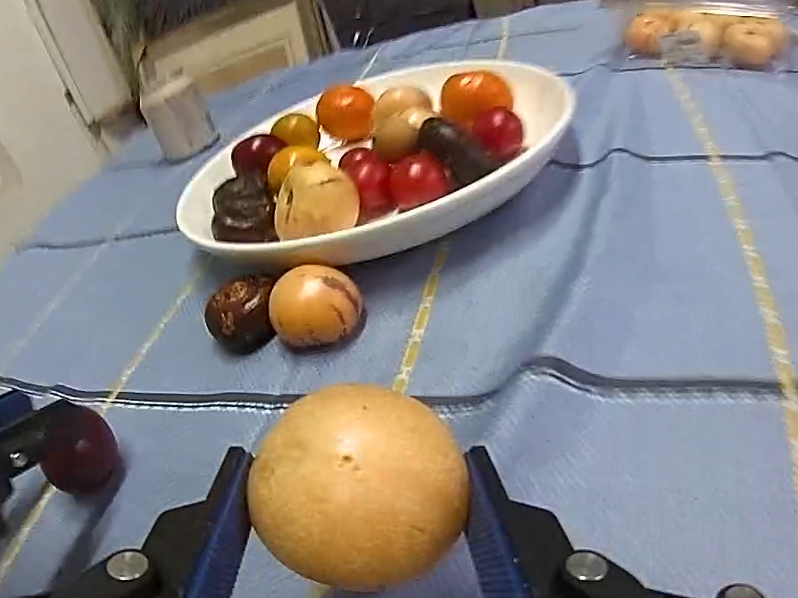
which way should the white plate seen at x=544, y=98 move sideways to be horizontally centered in the image? one word please.
Answer: Left
Determine if the white plate seen at x=544, y=98 sits right or left of the large tan round fruit seen at x=355, y=477 in the picture.
Answer: Right
In the frame, which way do you look from the large tan round fruit seen at x=355, y=477 to find the yellow-orange round fruit seen at x=345, y=107: down or up?
Answer: Up
The white plate seen at x=544, y=98 stays where it is. Does the yellow-orange round fruit seen at x=345, y=107 need to be moved left or right to reach it?
Answer: Right
